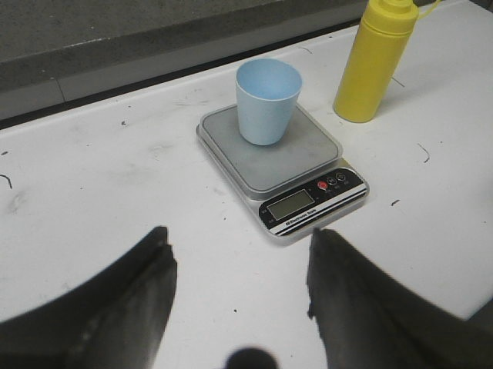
Q1. is the cup over 4.1 cm wide
A1. yes

Q2. I'm curious how long the cup is.
A2. About 10.0 cm, I think.

